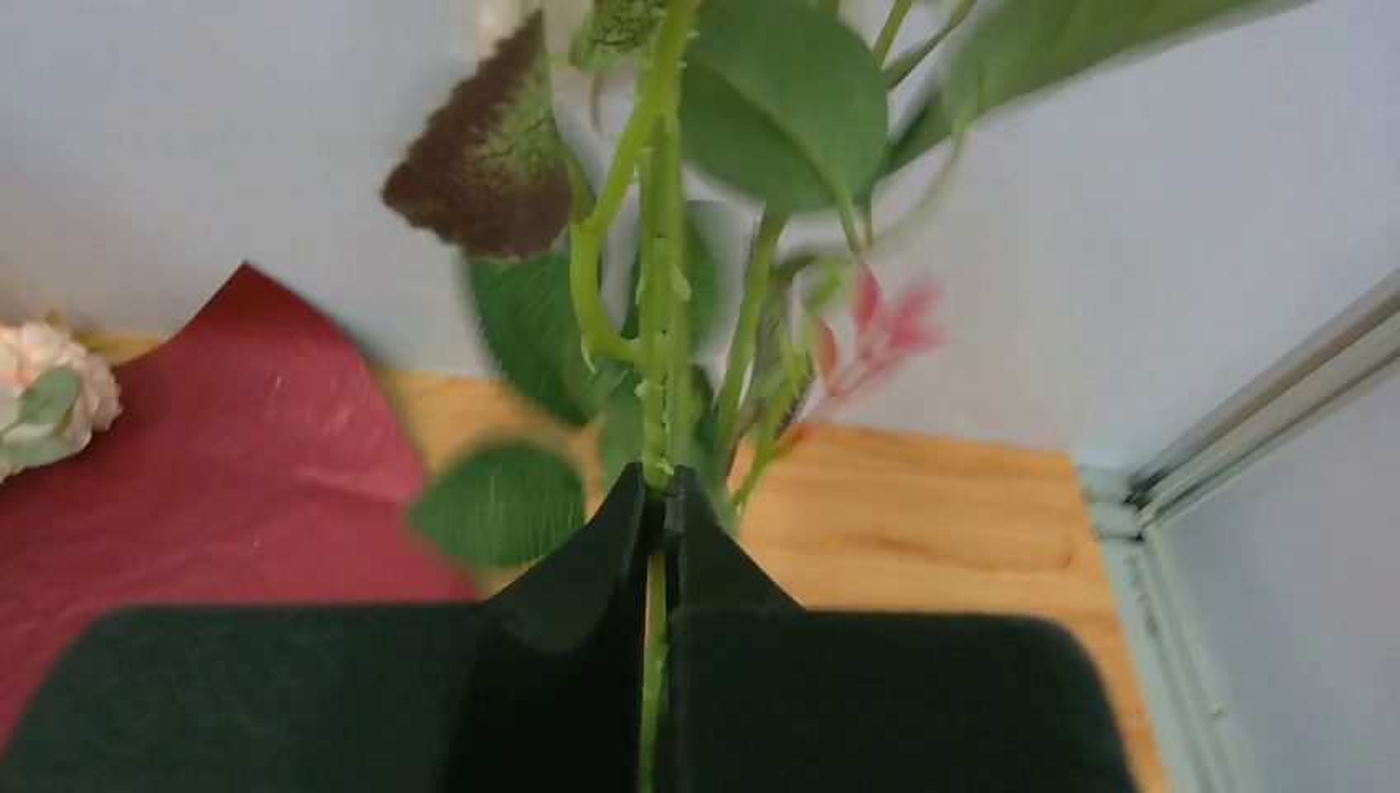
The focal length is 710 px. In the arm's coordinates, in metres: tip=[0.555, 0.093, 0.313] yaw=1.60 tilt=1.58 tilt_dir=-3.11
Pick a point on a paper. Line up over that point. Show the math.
Paper: at (225, 503)
Spot straight below the gripper: (605, 783)
Gap right in the picture ≈ -0.234 m
Gap up in the picture ≈ 0.137 m
Picture right, in the arm's axes = (cos(yaw), sin(yaw)) = (cos(1.60), sin(1.60)) = (-0.029, 1.000)
Picture up, in the arm's axes = (-sin(yaw), cos(yaw)) = (-1.000, -0.029)
Move = gap right × picture right + gap up × picture up = -0.234 × (-0.029, 1.000) + 0.137 × (-1.000, -0.029) = (-0.130, -0.238) m
Goal = tip + move = (0.555, 0.093) + (-0.130, -0.238) = (0.425, -0.145) m
Distance to move = √((-0.130)² + (-0.238)²) = 0.271 m
Lined up before moving (within 0.02 m)? 0.271 ≥ 0.02, so no
